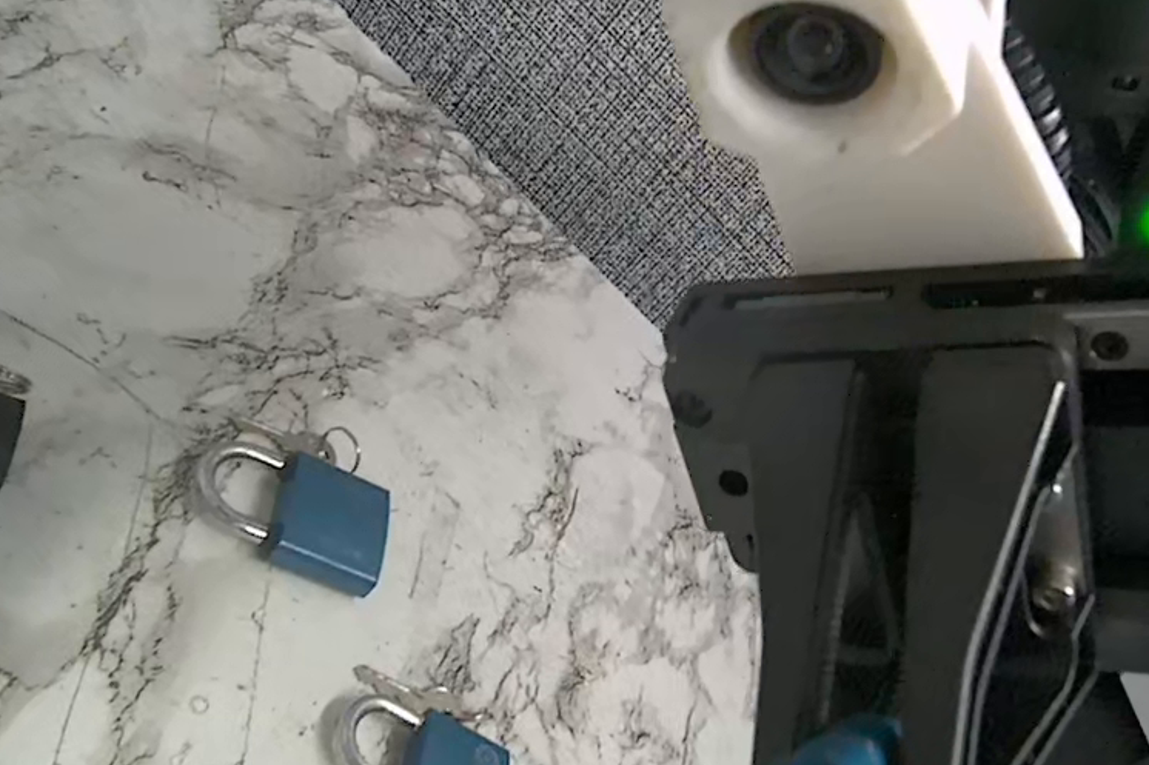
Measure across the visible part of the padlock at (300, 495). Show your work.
Actual span ≈ 4.0 cm
Opposite edges: (268, 555), (322, 456)
Apparent span = √((322 − 268)² + (555 − 456)²) = 113 px
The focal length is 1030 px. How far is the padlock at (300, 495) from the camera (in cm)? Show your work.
Distance = focal length × actual span / apparent span = 1030 × 4.0 / 113 = 36.5 cm
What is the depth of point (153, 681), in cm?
31.1
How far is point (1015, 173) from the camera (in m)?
0.157
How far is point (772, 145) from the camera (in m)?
0.142
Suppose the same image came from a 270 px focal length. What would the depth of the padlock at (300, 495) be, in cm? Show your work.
Distance = focal length × actual span / apparent span = 270 × 4.0 / 113 = 9.6 cm
